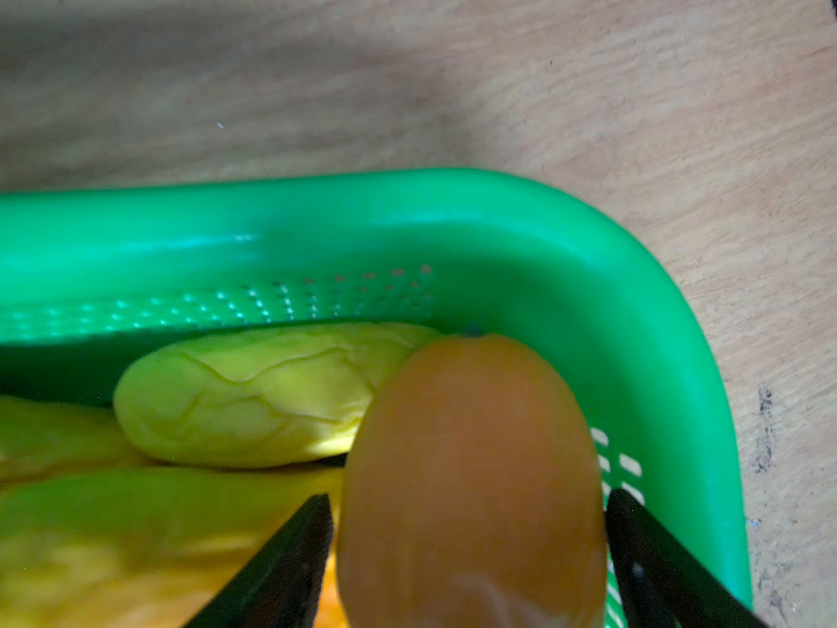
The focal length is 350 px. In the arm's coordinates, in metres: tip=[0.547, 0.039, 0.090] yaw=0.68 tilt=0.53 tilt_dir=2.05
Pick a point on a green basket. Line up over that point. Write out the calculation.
Green basket: at (549, 228)
Going straight down, the gripper lands at: (461, 511)
Offset right in the picture ≈ 0.018 m
Offset up in the picture ≈ 0.068 m
Picture right, in the arm's axes = (cos(yaw), sin(yaw)) = (cos(0.68), sin(0.68)) = (0.778, 0.629)
Picture up, in the arm's axes = (-sin(yaw), cos(yaw)) = (-0.629, 0.778)
Move = offset right × picture right + offset up × picture up = 0.018 × (0.778, 0.629) + 0.068 × (-0.629, 0.778) = (-0.029, 0.064) m
Goal = tip + move = (0.547, 0.039) + (-0.029, 0.064) = (0.518, 0.103) m
Length of the move = √((-0.029)² + 0.064²) = 0.070 m
Lined up before moving (within 0.02 m)? 0.070 ≥ 0.02, so no
